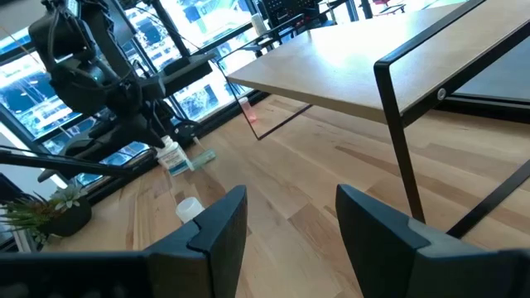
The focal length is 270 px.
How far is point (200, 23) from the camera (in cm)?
341.5
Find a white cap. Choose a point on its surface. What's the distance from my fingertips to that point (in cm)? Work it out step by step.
Where the fingertips would meet: at (296, 195), depth ≈ 10.9 cm
White cap: at (190, 207), depth ≈ 35.0 cm
Ahead = object depth − fingertip depth = 35.0 − 10.9 = 24.1 cm
Right of the fingertips ≈ -11.5 cm
Down from the fingertips ≈ 5.7 cm
Total distance = √(ahead² + right² + down²) = √(24.1² + (-11.5)² + 5.7²) = 27.3 cm
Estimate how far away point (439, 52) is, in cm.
20.9
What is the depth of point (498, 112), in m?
0.343
